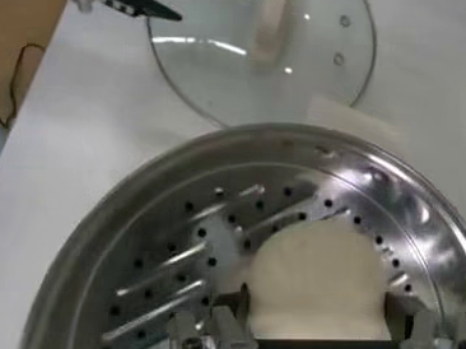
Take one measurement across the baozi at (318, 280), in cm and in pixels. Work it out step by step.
Actual size ≈ 7.6 cm
Opposite edges: (249, 285), (386, 276)
Size in the image = √((386 − 249)² + (285 − 276)²) = 137 px
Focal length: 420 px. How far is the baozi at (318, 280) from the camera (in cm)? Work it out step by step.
Distance from the camera = focal length × actual size ÷ size in the image = 420 × 7.6 ÷ 137 = 23.3 cm
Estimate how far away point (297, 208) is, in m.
0.337
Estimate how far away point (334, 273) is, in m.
0.229
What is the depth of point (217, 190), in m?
0.326
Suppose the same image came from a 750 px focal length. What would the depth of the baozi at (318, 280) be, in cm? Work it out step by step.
Distance from the camera = focal length × actual size ÷ size in the image = 750 × 7.6 ÷ 137 = 41.6 cm
